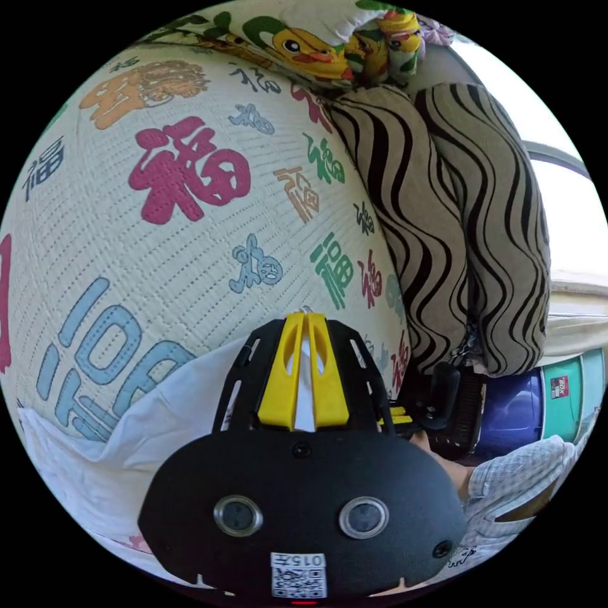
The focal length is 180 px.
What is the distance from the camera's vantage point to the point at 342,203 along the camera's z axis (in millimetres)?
274

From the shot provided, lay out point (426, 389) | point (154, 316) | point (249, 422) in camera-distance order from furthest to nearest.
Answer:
1. point (426, 389)
2. point (154, 316)
3. point (249, 422)

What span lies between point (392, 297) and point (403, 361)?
10.50 inches

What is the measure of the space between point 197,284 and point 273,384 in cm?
9.8

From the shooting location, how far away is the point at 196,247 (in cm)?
11.9

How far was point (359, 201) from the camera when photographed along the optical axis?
0.322 m

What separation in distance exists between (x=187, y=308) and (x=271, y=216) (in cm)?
12.4

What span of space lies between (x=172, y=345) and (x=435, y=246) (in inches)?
20.64

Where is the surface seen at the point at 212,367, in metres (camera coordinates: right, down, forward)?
(-0.075, 0.045, 0.127)

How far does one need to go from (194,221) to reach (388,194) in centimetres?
40.0

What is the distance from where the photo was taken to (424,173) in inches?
10.54

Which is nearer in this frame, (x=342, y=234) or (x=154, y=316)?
(x=154, y=316)

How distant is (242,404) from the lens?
0.064 meters

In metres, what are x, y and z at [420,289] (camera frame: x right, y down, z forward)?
(0.327, -0.062, 0.443)

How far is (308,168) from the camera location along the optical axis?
0.700 ft

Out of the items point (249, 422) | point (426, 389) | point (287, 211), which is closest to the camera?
point (249, 422)

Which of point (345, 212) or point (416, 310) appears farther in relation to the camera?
point (416, 310)

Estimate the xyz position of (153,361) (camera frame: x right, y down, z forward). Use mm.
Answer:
(-107, 35, 95)

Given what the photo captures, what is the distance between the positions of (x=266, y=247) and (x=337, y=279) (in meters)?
0.124

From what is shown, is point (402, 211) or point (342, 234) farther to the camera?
point (402, 211)

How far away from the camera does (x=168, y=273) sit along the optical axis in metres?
0.104

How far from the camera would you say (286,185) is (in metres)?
0.185

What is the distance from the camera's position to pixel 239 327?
146 millimetres
